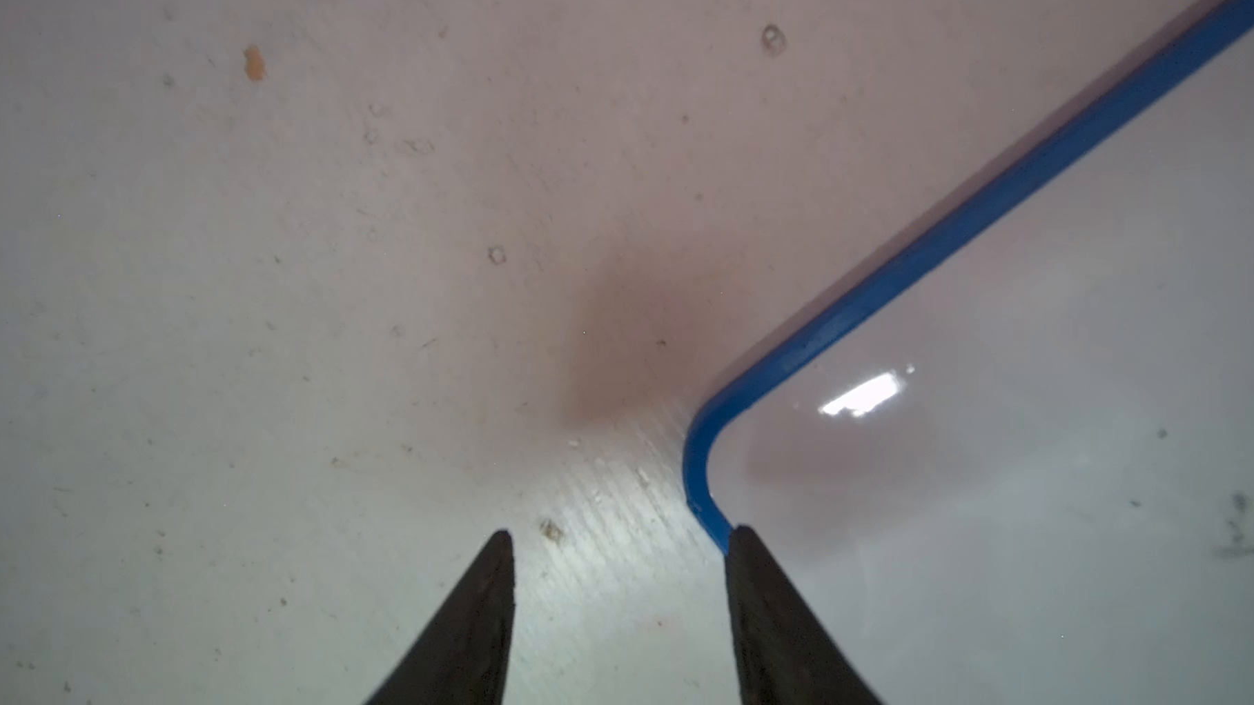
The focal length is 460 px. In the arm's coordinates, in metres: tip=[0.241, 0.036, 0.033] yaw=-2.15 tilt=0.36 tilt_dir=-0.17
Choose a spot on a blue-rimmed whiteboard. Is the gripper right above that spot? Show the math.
Blue-rimmed whiteboard: at (1014, 468)
Going straight down, the gripper lands at: (646, 484)
Gap right in the picture ≈ 0.086 m
Gap up in the picture ≈ 0.012 m
Picture right, in the arm's axes = (cos(yaw), sin(yaw)) = (cos(-2.15), sin(-2.15)) = (-0.547, -0.837)
Picture up, in the arm's axes = (-sin(yaw), cos(yaw)) = (0.837, -0.547)
Move = gap right × picture right + gap up × picture up = 0.086 × (-0.547, -0.837) + 0.012 × (0.837, -0.547) = (-0.037, -0.079) m
Target = tip + move = (0.241, 0.036) + (-0.037, -0.079) = (0.204, -0.043) m
Distance to move = √((-0.037)² + (-0.079)²) = 0.087 m
Lined up (within 0.02 m)? 0.087 ≥ 0.02, so no
